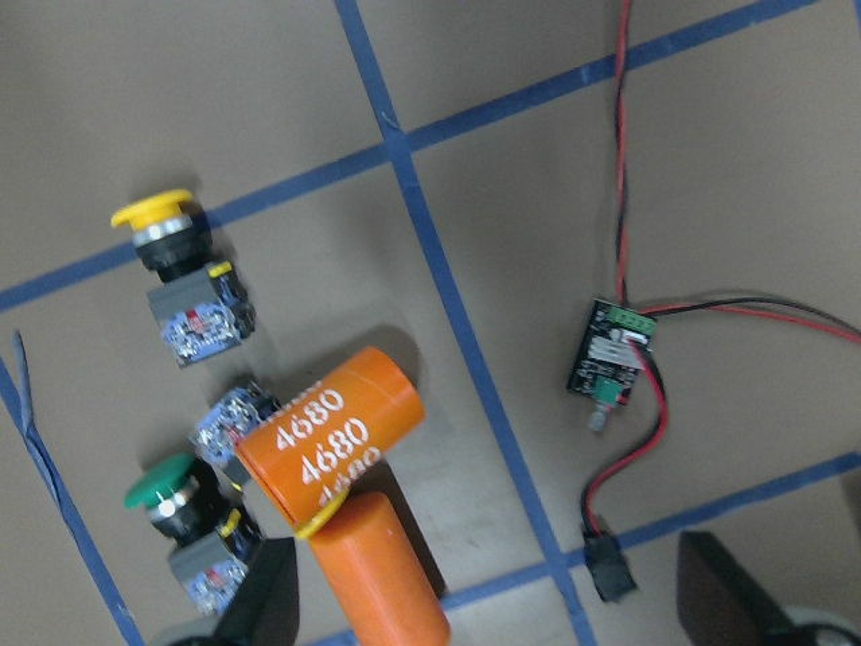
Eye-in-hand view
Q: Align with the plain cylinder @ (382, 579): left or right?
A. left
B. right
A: A. left
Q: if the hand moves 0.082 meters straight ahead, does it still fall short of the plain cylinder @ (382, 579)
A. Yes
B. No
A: A. Yes
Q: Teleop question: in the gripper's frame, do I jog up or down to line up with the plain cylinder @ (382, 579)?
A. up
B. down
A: B. down
